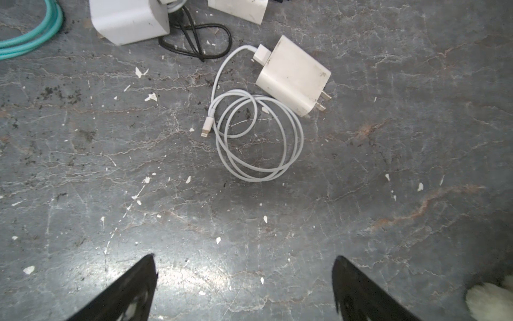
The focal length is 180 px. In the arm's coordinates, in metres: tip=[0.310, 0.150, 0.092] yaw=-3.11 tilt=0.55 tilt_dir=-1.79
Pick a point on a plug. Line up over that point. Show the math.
Plug: at (292, 78)
Where the gripper would land: (230, 220)
Offset right in the image ≈ 0.056 m
Offset up in the image ≈ 0.125 m
Image right, in the arm's axes = (cos(yaw), sin(yaw)) = (cos(-3.11), sin(-3.11)) = (-1.000, -0.032)
Image up, in the arm's axes = (-sin(yaw), cos(yaw)) = (0.032, -1.000)
Move = offset right × image right + offset up × image up = 0.056 × (-1.000, -0.032) + 0.125 × (0.032, -1.000) = (-0.052, -0.127) m
Goal = tip + move = (0.310, 0.150) + (-0.052, -0.127) = (0.258, 0.023) m
Distance to move = √((-0.052)² + (-0.127)²) = 0.137 m
Lined up to begin with (within 0.02 m)? 0.137 ≥ 0.02, so no
